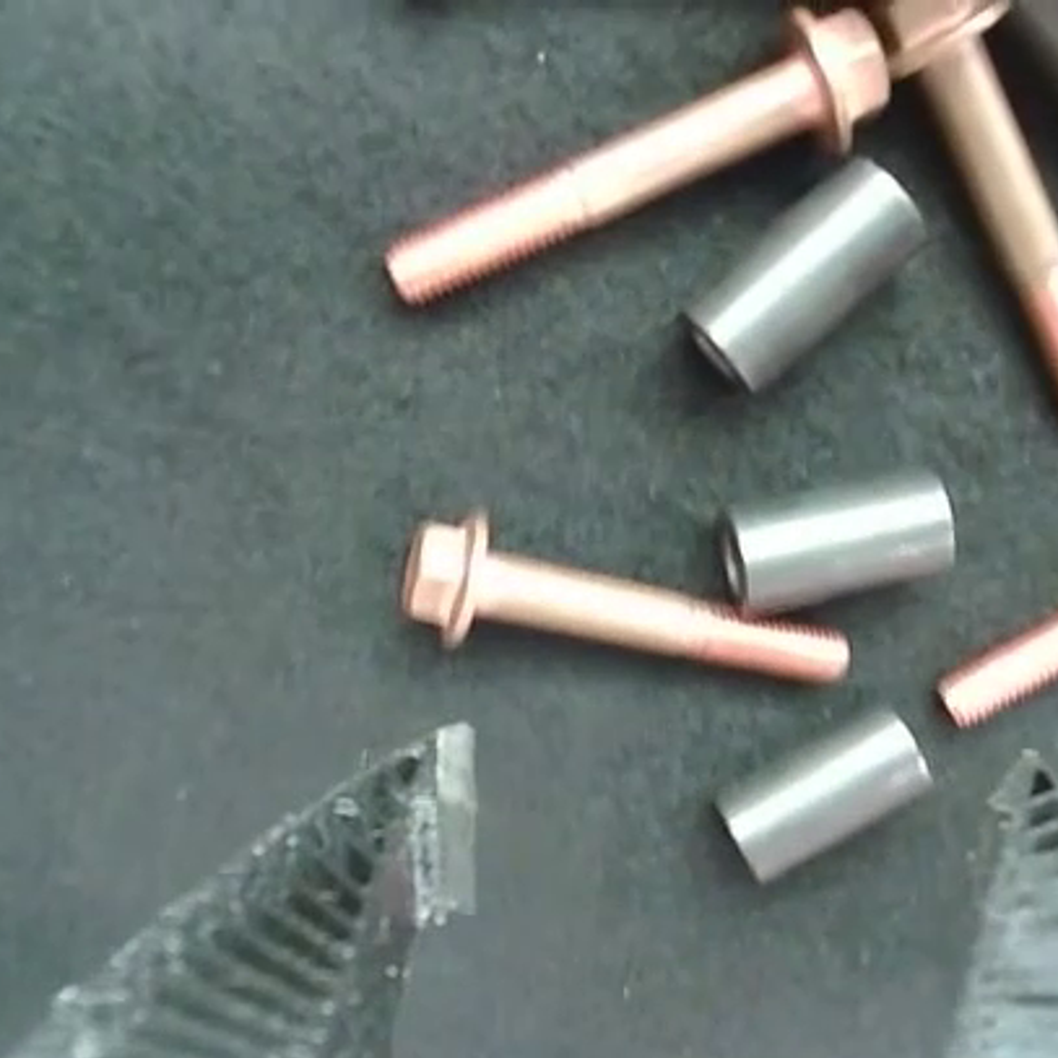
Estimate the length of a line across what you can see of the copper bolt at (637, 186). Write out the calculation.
Actual span: about 6.3 cm
Edge pixels: (478, 279), (880, 45)
Span in the image = sqrt((880 - 478)^2 + (279 - 45)^2) = 465 px
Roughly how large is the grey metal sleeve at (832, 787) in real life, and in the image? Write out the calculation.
Actual span: about 3.3 cm
Edge pixels: (737, 841), (916, 741)
Span in the image = sqrt((916 - 737)^2 + (841 - 741)^2) = 205 px
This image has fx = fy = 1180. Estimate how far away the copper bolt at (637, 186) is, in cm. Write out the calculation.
Distance = focal length * actual span / span in the image = 1180 * 6.3 / 465 = 16.0 cm
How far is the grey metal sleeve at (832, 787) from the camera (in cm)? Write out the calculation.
Distance = focal length * actual span / span in the image = 1180 * 3.3 / 205 = 19.0 cm
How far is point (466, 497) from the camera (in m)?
0.184
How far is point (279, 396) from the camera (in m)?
0.177
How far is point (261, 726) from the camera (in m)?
0.190
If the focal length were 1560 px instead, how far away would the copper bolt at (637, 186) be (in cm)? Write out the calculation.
Distance = focal length * actual span / span in the image = 1560 * 6.3 / 465 = 21.1 cm
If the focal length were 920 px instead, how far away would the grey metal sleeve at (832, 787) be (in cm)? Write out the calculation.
Distance = focal length * actual span / span in the image = 920 * 3.3 / 205 = 14.8 cm
